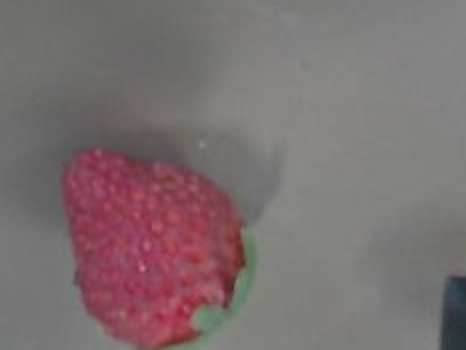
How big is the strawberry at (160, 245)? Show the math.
Actual size ≈ 3.0 cm
Opposite edges: (147, 162), (176, 342)
Apparent size = sqrt((176 - 147)^2 + (342 - 162)^2) = 182 px
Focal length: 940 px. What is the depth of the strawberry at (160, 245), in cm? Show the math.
Distance from the camera = focal length * actual size / apparent size = 940 * 3.0 / 182 = 15.5 cm
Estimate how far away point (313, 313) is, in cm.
19.4
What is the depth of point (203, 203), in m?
0.16
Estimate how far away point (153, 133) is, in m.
0.17
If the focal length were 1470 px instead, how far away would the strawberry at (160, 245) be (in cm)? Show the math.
Distance from the camera = focal length * actual size / apparent size = 1470 * 3.0 / 182 = 24.2 cm
